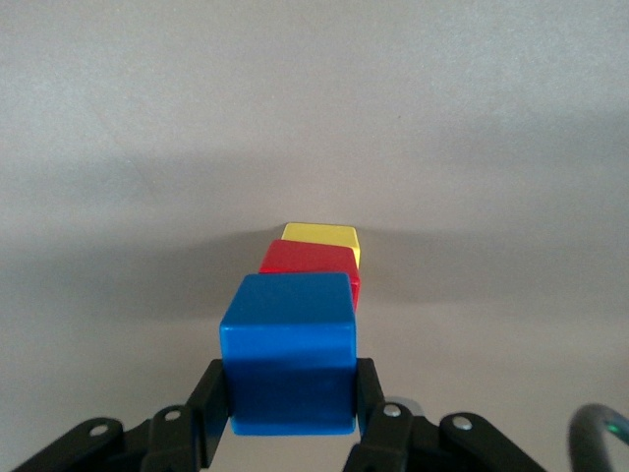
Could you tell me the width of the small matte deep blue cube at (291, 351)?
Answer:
Something like 5.0 cm.
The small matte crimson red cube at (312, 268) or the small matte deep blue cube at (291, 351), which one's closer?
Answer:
The small matte deep blue cube sits closer.
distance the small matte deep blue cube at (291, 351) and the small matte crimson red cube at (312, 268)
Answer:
Roughly 6.0 cm in a straight line.
